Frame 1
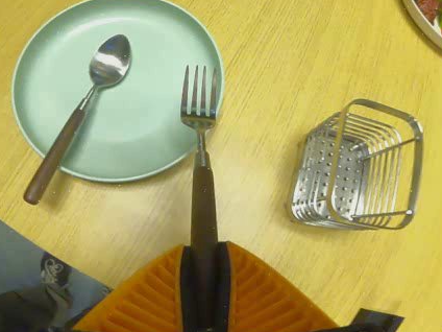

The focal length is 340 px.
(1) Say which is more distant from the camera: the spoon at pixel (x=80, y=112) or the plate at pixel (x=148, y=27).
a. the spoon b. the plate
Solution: b
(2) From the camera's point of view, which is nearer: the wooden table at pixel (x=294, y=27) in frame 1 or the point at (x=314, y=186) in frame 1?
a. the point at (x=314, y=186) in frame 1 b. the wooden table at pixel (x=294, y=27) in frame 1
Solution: a
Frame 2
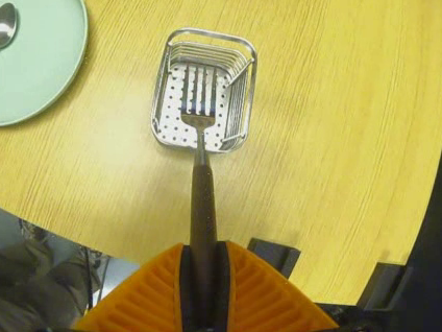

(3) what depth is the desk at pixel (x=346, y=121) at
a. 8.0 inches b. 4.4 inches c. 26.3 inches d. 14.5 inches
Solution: d
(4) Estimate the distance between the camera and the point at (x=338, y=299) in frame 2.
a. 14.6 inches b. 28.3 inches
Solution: a
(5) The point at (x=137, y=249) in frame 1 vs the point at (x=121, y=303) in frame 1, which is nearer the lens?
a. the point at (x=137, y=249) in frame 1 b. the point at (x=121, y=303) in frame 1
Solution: b
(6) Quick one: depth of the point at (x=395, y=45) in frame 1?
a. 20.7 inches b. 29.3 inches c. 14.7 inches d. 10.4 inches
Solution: c
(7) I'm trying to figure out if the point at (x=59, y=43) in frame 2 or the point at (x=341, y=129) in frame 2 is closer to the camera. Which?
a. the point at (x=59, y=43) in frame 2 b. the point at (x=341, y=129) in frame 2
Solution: a
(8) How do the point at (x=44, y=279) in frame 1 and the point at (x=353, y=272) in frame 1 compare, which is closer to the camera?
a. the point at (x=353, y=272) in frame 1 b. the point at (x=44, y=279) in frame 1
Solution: a
